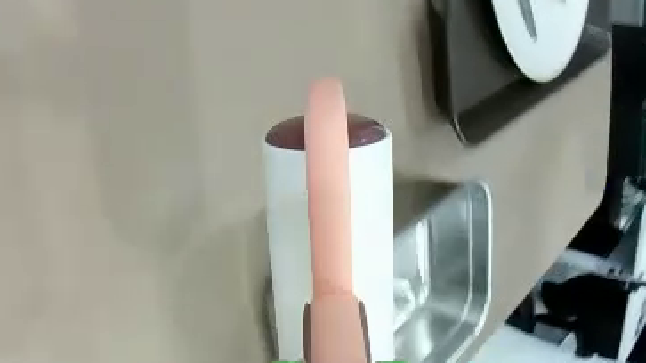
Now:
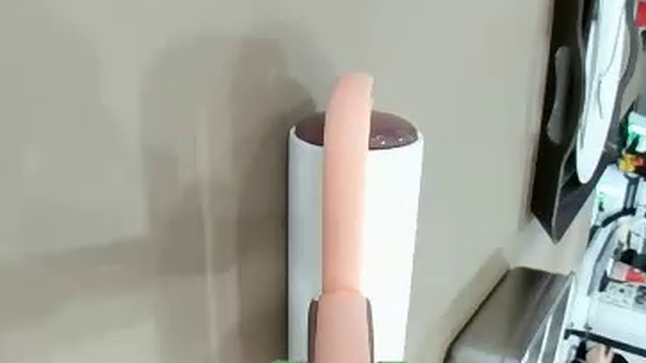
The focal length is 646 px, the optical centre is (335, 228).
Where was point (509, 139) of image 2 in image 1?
[341, 8]
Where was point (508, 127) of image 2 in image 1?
out of view
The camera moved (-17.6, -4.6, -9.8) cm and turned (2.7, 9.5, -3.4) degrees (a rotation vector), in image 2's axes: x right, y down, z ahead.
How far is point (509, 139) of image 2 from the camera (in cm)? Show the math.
In image 1: (341, 8)
Lens distortion: too large to triangulate
Depth by eye ≈ 45.8 cm
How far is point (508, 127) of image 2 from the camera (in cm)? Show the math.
In image 1: out of view, so can't triangulate
Depth by eye ≈ 44.4 cm
